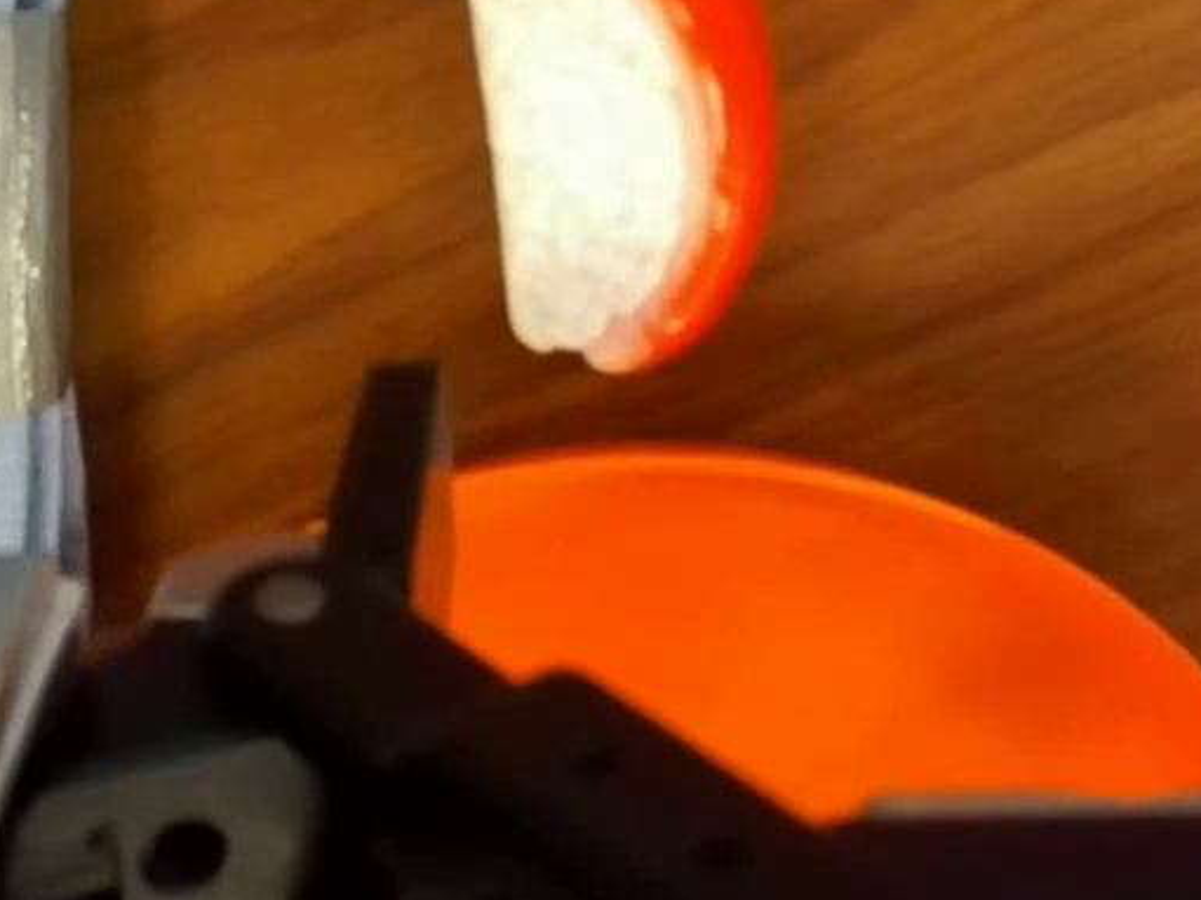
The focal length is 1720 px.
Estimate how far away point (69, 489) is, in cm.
21.8
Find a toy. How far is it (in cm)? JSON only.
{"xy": [628, 109], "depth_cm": 17.7}
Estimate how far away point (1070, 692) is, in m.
0.227
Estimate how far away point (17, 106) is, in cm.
19.3
